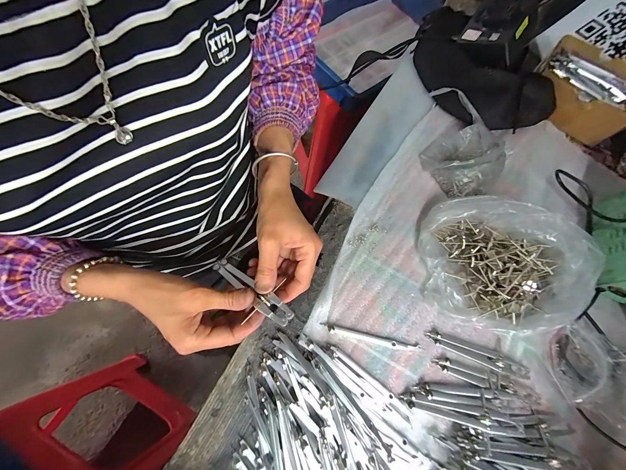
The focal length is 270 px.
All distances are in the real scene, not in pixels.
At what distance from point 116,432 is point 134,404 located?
0.235ft

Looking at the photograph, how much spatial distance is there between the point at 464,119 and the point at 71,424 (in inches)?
47.27

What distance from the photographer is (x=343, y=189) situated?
40.8cm

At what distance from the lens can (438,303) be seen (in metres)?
0.334

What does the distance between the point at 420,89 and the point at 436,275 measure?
0.333 meters

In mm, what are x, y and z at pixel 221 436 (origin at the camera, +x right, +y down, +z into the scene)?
(-98, 216, 287)

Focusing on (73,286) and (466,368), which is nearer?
(73,286)

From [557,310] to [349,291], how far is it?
250 millimetres

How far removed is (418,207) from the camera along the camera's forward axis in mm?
405

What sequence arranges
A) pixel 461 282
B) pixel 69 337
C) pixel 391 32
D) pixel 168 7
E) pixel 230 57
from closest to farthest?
pixel 168 7 < pixel 230 57 < pixel 461 282 < pixel 391 32 < pixel 69 337

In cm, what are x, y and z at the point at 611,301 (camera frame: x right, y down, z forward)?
(42.2, 9.4, 37.7)

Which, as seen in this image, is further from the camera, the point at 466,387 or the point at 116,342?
the point at 116,342

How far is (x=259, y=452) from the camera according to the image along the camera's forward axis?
279 millimetres

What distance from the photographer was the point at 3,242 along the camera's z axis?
0.799 feet

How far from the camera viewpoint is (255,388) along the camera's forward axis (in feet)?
0.990

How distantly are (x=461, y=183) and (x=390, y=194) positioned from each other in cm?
10.3

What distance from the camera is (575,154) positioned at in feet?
1.508

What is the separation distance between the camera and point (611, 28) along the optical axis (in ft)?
1.576

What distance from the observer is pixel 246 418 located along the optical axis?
0.296 meters

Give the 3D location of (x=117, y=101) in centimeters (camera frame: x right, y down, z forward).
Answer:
(-13.1, -8.9, 18.0)

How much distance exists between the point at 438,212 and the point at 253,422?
1.144ft

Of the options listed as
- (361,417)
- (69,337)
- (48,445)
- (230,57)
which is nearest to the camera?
(230,57)

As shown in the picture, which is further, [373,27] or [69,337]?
[69,337]
